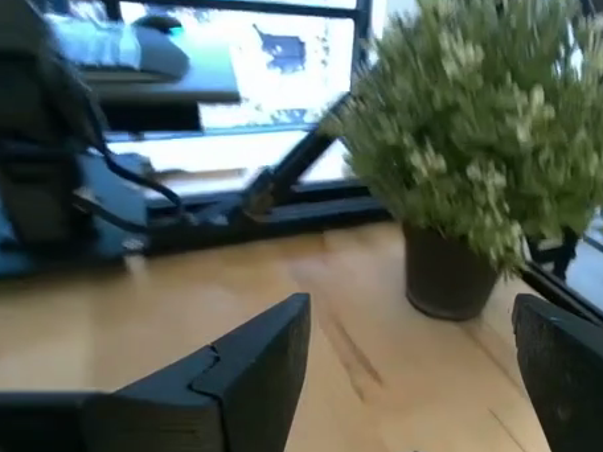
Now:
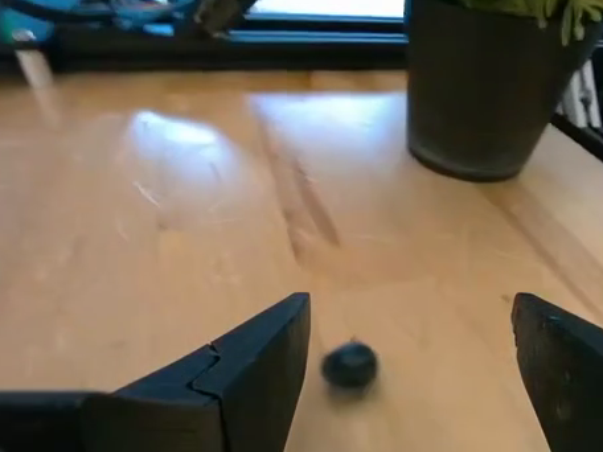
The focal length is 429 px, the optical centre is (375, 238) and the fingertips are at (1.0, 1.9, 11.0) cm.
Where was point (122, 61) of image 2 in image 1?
[191, 246]
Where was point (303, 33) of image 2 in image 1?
[317, 205]
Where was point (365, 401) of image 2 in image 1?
out of view
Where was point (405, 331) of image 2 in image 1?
[439, 442]
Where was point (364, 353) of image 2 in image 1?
out of view
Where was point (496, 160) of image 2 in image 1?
[468, 309]
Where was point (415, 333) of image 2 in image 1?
[446, 447]
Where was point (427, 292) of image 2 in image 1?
[446, 415]
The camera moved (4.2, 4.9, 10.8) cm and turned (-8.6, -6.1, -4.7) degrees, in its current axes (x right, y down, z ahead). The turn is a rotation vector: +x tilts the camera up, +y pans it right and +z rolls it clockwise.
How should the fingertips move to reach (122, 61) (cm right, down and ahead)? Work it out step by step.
Match in image 1: (191, 246)
Lens distortion: small
With the camera's turn undone = (191, 246) rotated by (8.6, 6.1, 4.7) degrees = (244, 169)
Shift in x = 244 - 122 = 122 px
Pixels from centre = 244 - 375 = -131 px
Depth = (focal length × move right - pixels from centre × move ahead) / shift = (429 × 4.2 - (-131) × 10.8) / 122 = (1801.8 - (-1414.8)) / 122 = 3216.6 / 122 = 26.4 cm
Right of the camera ≈ -15.8 cm
Down from the camera ≈ -11.0 cm
From the fingertips = (right, down, depth) - fingertips = (-15.8, -11.0, 26.4) - (1.0, 1.9, 11.0) = (-16.8, -12.9, 15.4) cm
Between the fingers? no
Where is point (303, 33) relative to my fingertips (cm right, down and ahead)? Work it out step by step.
Match in image 1: (317, 205)
Lens distortion: small
With the camera's turn undone = (317, 205) rotated by (8.6, 6.1, 4.7) degrees = (368, 137)
Shift in y = 137 - 33 = 104 px
Pixels from centre = 137 - 238 = -101 px
Depth = (focal length × move down - pixels from centre × move ahead) / shift = (429 × 4.9 - (-101) × 10.8) / 104 = (2102.1 - (-1090.8)) / 104 = 3192.9 / 104 = 30.7 cm
Right of the camera = (x - centre x) × depth / focal length = (303 - 375) × 30.7 / 429 = -5.2 cm
Down from the camera = (y - centre y) × depth / focal length = (33 - 238) × 30.7 / 429 = -14.7 cm
From the fingertips = (right, down, depth) - fingertips = (-5.2, -14.7, 30.7) - (1.0, 1.9, 11.0) = (-6.2, -16.6, 19.7) cm
Between the fingers? no
